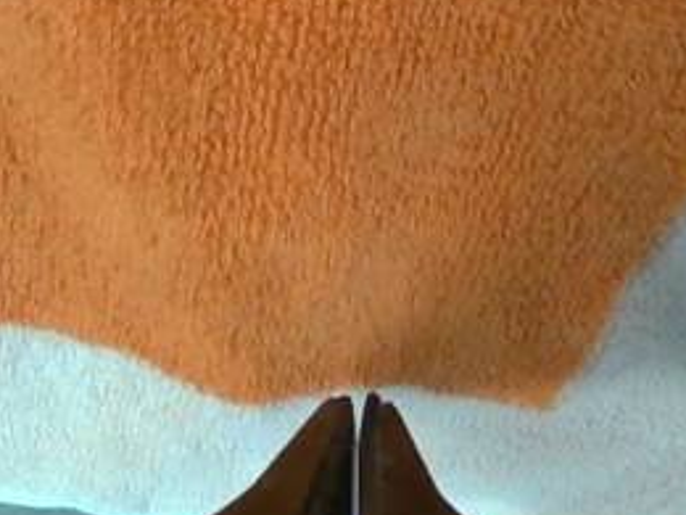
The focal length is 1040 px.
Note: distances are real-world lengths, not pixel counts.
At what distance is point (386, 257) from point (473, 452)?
4.7cm

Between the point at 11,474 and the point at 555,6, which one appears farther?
the point at 11,474

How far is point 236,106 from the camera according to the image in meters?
0.120

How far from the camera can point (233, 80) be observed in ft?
0.385

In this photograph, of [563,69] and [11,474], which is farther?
[11,474]

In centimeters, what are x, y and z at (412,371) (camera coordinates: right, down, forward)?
(1.0, 1.7, 15.3)

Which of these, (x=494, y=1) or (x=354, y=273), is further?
(x=354, y=273)

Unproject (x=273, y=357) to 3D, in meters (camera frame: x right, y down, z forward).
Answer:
(-0.010, 0.015, 0.152)

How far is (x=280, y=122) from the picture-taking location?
12.1 centimetres

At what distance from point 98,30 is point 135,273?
0.038 m

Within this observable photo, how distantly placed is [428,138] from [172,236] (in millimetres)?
36

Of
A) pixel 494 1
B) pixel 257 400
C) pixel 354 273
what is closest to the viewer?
pixel 494 1

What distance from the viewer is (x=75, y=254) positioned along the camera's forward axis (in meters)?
0.140

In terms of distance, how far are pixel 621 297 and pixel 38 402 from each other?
9.2 centimetres

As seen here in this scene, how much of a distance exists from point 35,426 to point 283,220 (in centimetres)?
6.6

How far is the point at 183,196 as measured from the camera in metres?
0.130

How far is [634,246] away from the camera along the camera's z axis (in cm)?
13.4

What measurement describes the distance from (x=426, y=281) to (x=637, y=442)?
51 millimetres

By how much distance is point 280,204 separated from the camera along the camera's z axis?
130 millimetres

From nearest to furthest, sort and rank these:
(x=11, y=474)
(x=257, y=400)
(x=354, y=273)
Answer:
(x=354, y=273) < (x=257, y=400) < (x=11, y=474)

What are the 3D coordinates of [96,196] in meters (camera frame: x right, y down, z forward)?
(-0.031, -0.007, 0.131)

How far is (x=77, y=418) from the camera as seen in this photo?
168 mm

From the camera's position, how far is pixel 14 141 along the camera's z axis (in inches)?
4.96
